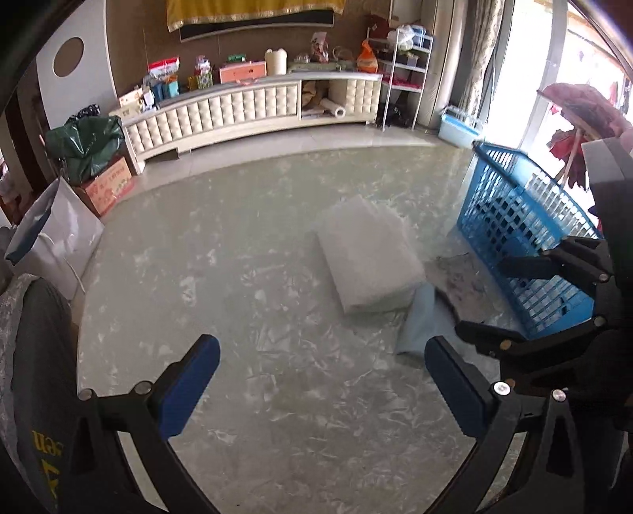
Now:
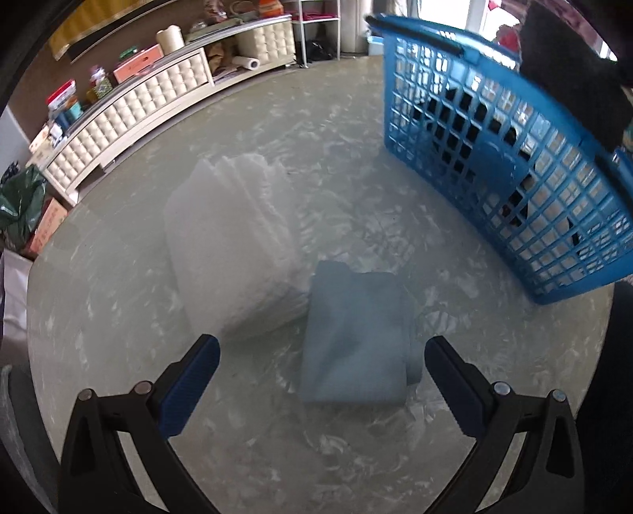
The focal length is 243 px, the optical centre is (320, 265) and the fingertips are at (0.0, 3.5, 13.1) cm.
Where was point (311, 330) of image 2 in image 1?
[411, 314]
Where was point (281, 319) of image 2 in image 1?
[395, 305]
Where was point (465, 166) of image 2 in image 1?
[502, 248]
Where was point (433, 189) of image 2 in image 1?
[480, 260]
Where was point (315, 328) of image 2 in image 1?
[414, 313]
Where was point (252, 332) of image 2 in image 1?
[377, 307]
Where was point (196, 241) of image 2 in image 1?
[355, 245]
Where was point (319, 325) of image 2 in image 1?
[416, 312]
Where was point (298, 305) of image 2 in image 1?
[407, 299]
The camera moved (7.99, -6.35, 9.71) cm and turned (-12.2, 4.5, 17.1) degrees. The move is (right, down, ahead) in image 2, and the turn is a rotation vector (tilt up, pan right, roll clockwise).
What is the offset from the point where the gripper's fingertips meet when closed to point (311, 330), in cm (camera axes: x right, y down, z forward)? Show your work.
Same point in image 1: (411, 314)
Lens distortion: small
Corrected for the turn = (411, 314) rotated by (12.2, -4.5, -17.1) degrees = (392, 237)
Parallax in y = 237 - 330 = -93 px
Pixels from centre = 237 - 265 = -28 px
Depth = (focal length · move down - pixels from centre · move ahead) / parallax = (243 · (-6.35) - (-28) · 9.71) / (-93) = (-1543.05 - (-271.88)) / (-93) = -1271.17 / (-93) = 13.7 cm
Right of the camera = (x - centre x) · depth / focal length = (311 - 320) · 13.7 / 243 = -0.5 cm
Down from the camera = (y - centre y) · depth / focal length = (330 - 265) · 13.7 / 243 = 3.7 cm
From the fingertips = (right, down, depth) - fingertips = (-0.5, 3.7, 13.7) - (0.0, 3.5, 13.1) = (-0.5, 0.2, 0.6) cm
If I closed now, would that point be between the fingertips? maybe
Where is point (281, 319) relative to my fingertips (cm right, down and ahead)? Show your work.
Same point in image 1: (395, 305)
Lens distortion: too large to triangulate
Depth by eye ≈ 14.2 cm
Right of the camera = (x - centre x) · depth / focal length = (281 - 320) · 14.2 / 243 = -2.3 cm
Down from the camera = (y - centre y) · depth / focal length = (319 - 265) · 14.2 / 243 = 3.2 cm
From the fingertips = (right, down, depth) - fingertips = (-2.3, 3.2, 14.2) - (0.0, 3.5, 13.1) = (-2.3, -0.3, 1.1) cm
If I closed now, would that point be between the fingertips? maybe
